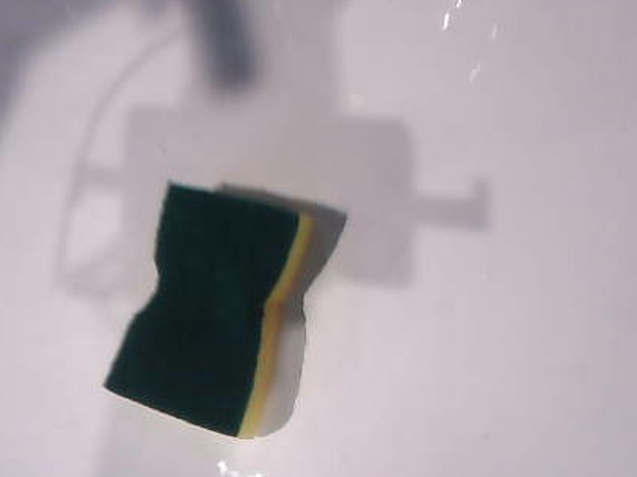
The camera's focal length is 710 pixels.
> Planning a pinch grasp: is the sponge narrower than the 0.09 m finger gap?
Yes.
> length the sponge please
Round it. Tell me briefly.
I'd guess 0.10 m.
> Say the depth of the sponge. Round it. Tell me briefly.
Around 0.31 m.
